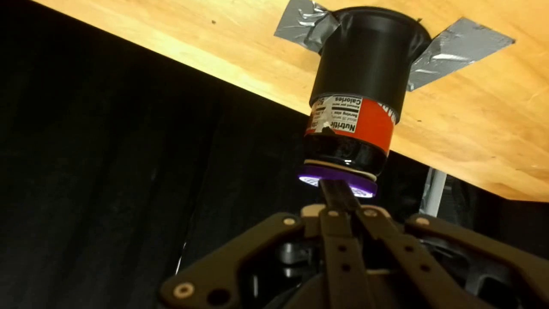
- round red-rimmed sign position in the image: Round red-rimmed sign not visible.
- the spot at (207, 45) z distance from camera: 14.9 in.
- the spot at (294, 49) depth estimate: 13.3 in.
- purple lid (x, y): (360, 184)
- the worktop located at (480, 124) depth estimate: 15.9 in.
